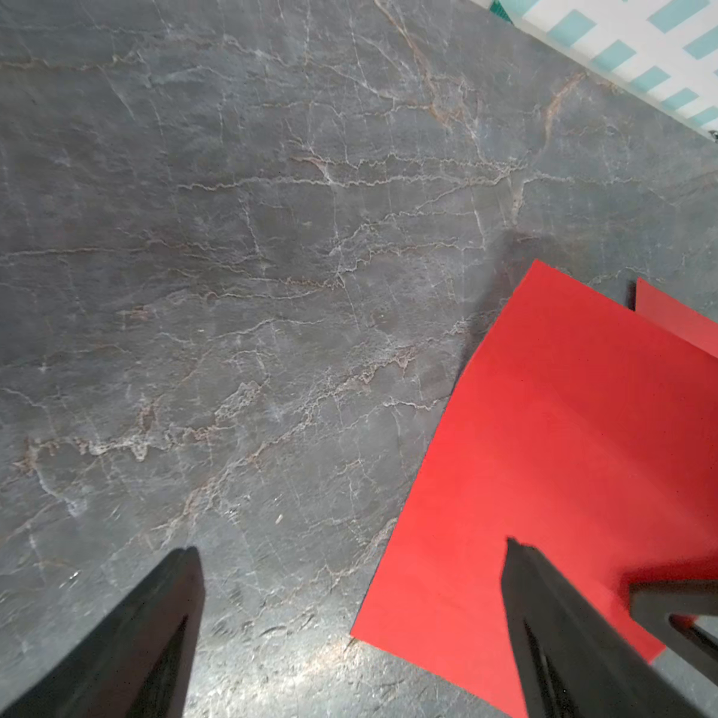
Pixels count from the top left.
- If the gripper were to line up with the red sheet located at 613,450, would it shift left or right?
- right
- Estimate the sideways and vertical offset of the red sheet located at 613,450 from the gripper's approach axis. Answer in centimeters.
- Move 13.8 centimetres to the right and 4.9 centimetres down.
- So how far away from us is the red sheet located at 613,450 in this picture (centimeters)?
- Looks like 20.7 centimetres.
